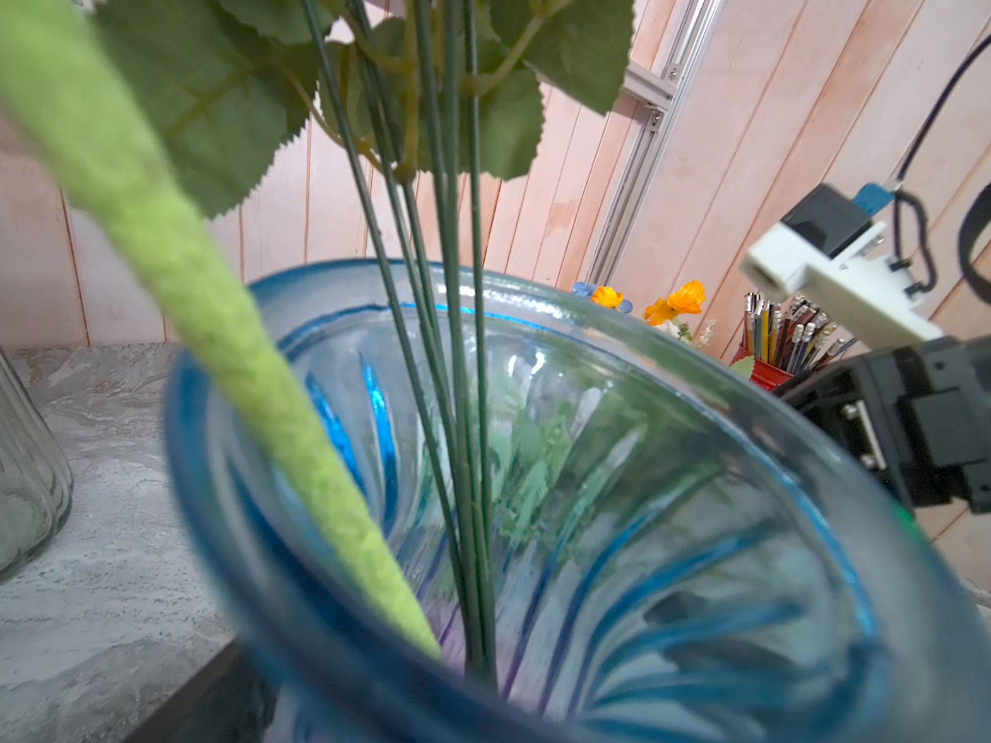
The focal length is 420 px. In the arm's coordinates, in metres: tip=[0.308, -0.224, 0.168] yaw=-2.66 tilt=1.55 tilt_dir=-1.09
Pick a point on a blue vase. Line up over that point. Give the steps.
Blue vase: pixel (664, 653)
Spot straight below the gripper: below the image
Offset right in the image: about 0.046 m
Offset up in the image: about 0.001 m
Image right, in the arm's axes = (cos(yaw), sin(yaw)) = (cos(-2.66), sin(-2.66)) = (-0.886, -0.463)
Image up, in the arm's axes = (-sin(yaw), cos(yaw)) = (0.463, -0.886)
Move = offset right * image right + offset up * image up = 0.046 * (-0.886, -0.463) + 0.001 * (0.463, -0.886) = (-0.040, -0.022) m
Target = tip + move = (0.308, -0.224) + (-0.040, -0.022) = (0.268, -0.246) m
Length of the move = sqrt((-0.040)^2 + (-0.022)^2) = 0.046 m
Lined up before the move (within 0.02 m)? 0.046 >= 0.02, so no
